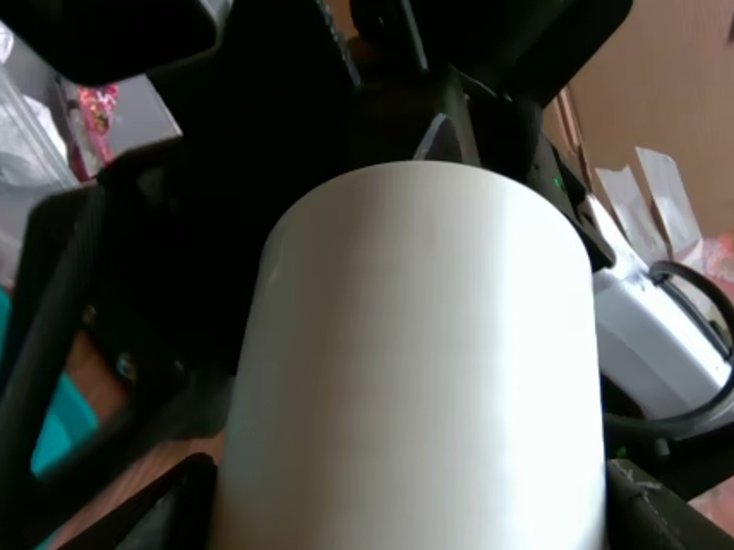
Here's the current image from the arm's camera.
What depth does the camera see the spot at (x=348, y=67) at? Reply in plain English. 140 mm or so.
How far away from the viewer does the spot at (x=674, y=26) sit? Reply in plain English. It's roughly 774 mm from the lens.
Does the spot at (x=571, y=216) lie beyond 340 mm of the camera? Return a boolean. false
